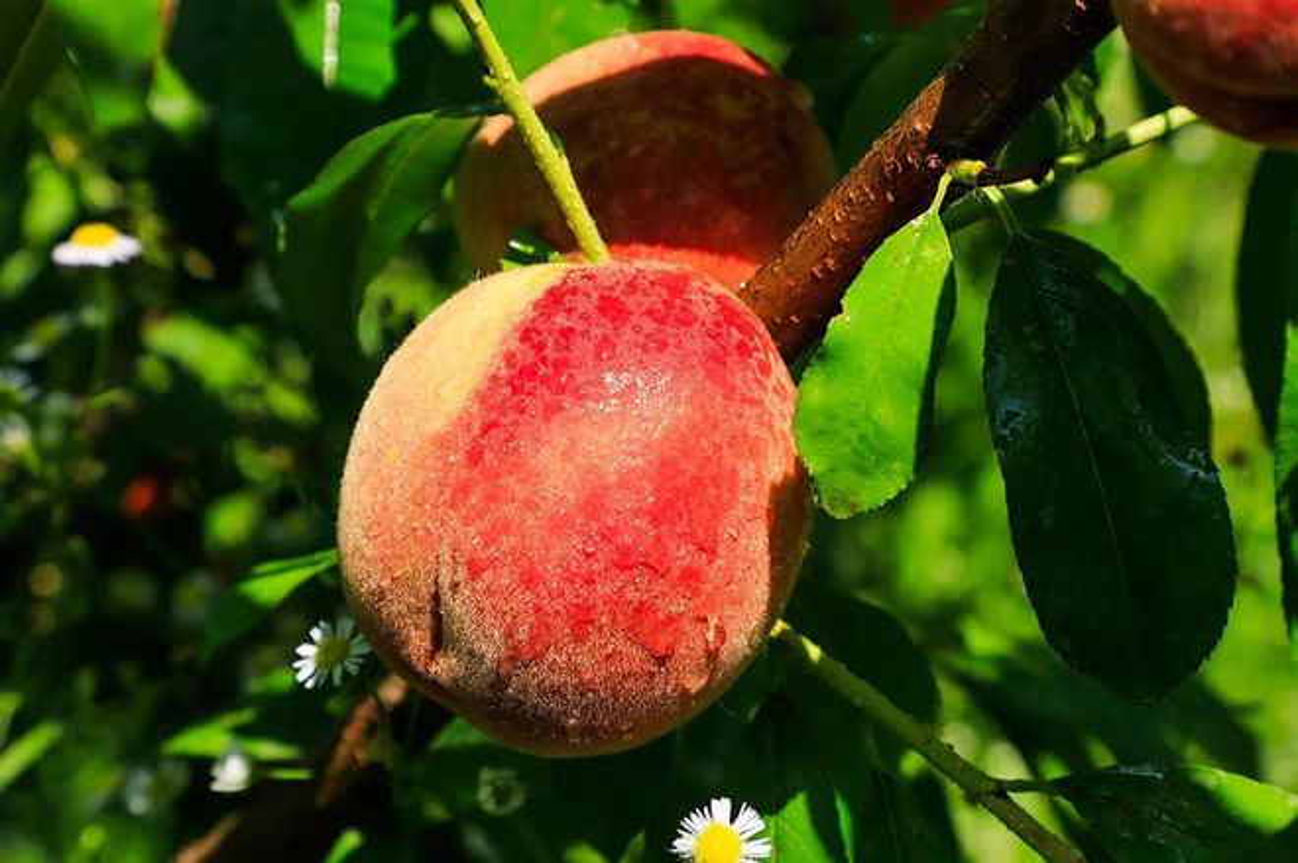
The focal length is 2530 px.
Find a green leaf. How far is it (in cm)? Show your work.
Location: (1102, 480)
Endpoints: (1031, 240), (1165, 692)
Apparent size = sqrt((1165 - 1031)^2 + (692 - 240)^2) = 471 px
Real size: about 7.2 cm
Distance from the camera = focal length * real size / apparent size = 2530 * 7.2 / 471 = 38.7 cm
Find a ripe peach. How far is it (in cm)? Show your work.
Location: (575, 504)
Endpoints: (476, 720), (681, 268)
Apparent size = sqrt((681 - 476)^2 + (720 - 268)^2) = 496 px
Real size: about 7.4 cm
Distance from the camera = focal length * real size / apparent size = 2530 * 7.4 / 496 = 37.7 cm
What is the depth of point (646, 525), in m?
0.368
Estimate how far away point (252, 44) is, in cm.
48.7
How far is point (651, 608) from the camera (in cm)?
37.1
